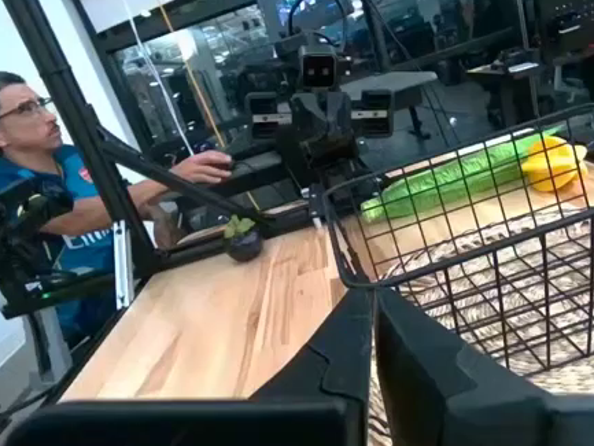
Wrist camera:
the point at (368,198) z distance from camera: 73 cm
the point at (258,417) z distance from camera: 4 cm
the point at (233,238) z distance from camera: 69 cm
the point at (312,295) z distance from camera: 53 cm
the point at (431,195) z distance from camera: 63 cm
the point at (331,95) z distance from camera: 55 cm
